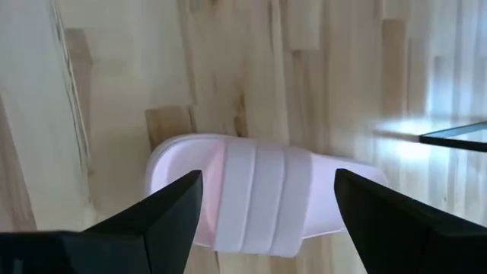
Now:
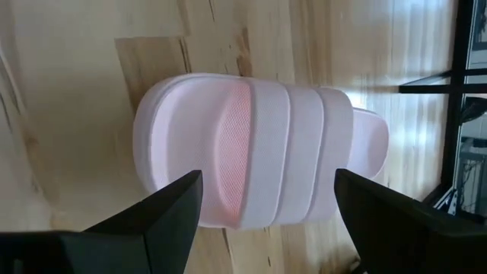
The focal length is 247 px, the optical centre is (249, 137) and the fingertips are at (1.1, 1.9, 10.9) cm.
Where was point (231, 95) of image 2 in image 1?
[218, 152]
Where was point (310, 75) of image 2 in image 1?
[305, 128]
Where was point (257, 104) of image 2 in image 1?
[227, 161]
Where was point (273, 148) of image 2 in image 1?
[237, 192]
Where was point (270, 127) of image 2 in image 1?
[235, 177]
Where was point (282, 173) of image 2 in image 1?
[246, 214]
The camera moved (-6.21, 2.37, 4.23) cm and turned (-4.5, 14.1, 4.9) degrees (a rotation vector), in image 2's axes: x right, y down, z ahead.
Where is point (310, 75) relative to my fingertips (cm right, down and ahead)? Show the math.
Match in image 1: (305, 128)
Lens distortion: small
Without the rotation = (305, 128) rotated by (4.5, -14.1, -4.9) degrees = (242, 107)
Disparity in x = 242 - 310 = -68 px
Pixels from centre = 242 - 249 = -7 px
Depth = (focal length * move right - pixels from centre * move ahead) / disparity = (247 * (-6.21) - (-7) * 4.23) / (-68) = (-1533.87 - (-29.61)) / (-68) = -1504.26 / (-68) = 22.1 cm
Right of the camera = (x - centre x) * depth / focal length = (310 - 249) * 22.1 / 247 = 5.5 cm
Down from the camera = (y - centre y) * depth / focal length = (75 - 137) * 22.1 / 247 = -5.5 cm
From the fingertips = (right, down, depth) - fingertips = (5.5, -5.5, 22.1) - (1.1, 1.9, 10.9) = (4.4, -7.4, 11.2) cm
Between the fingers? no
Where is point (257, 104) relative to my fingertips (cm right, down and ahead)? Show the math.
Match in image 1: (227, 161)
Lens distortion: small
Without the rotation = (227, 161) rotated by (4.5, -14.1, -4.9) degrees = (165, 147)
Disparity in x = 165 - 257 = -92 px
Pixels from centre = 165 - 249 = -84 px
Depth = (focal length * move right - pixels from centre * move ahead) / disparity = (247 * (-6.21) - (-84) * 4.23) / (-92) = (-1533.87 - (-355.32)) / (-92) = -1178.55 / (-92) = 12.8 cm
Right of the camera = (x - centre x) * depth / focal length = (257 - 249) * 12.8 / 247 = 0.4 cm
Down from the camera = (y - centre y) * depth / focal length = (104 - 137) * 12.8 / 247 = -1.7 cm
From the fingertips = (right, down, depth) - fingertips = (0.4, -1.7, 12.8) - (1.1, 1.9, 10.9) = (-0.7, -3.6, 1.9) cm
Between the fingers? no
